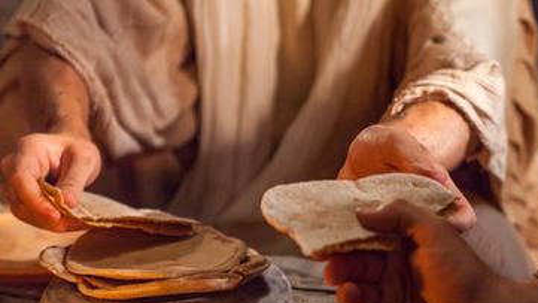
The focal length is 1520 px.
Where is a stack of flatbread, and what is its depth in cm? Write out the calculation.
Pixel: (145, 254)
Opposite edges: (46, 248), (264, 269)
Size in pixels = sqrt((264 - 46)^2 + (269 - 248)^2) = 219 px
True size: about 16.4 cm
Depth = focal length * true size / size in pixels = 1520 * 16.4 / 219 = 113.8 cm
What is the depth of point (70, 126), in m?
1.328
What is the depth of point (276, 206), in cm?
105.5
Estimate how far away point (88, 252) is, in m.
1.137
